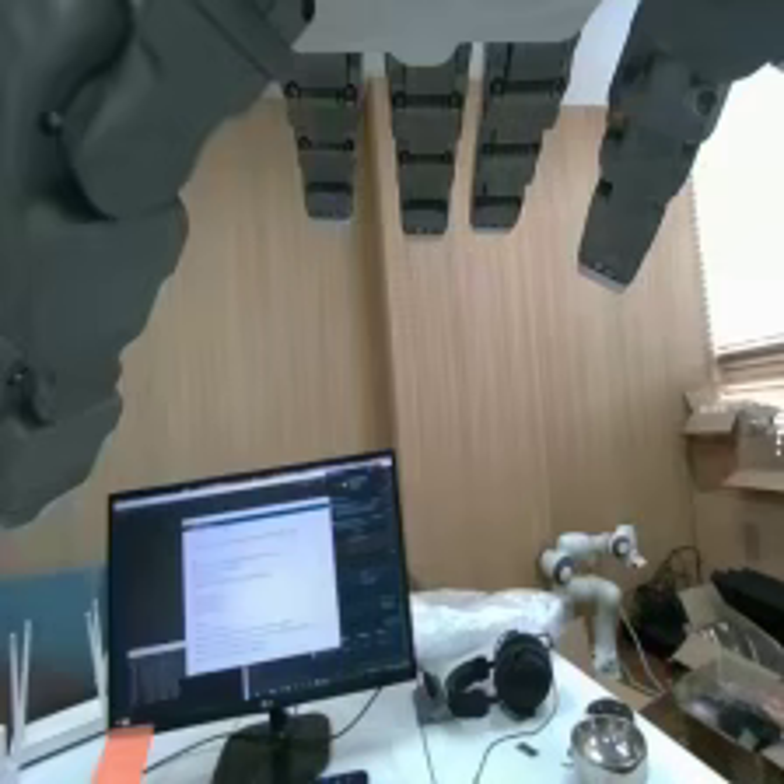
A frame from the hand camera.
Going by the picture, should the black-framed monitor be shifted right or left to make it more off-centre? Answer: left
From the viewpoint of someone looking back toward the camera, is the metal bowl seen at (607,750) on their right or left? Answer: left
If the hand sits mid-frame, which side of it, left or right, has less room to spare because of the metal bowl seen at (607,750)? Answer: right
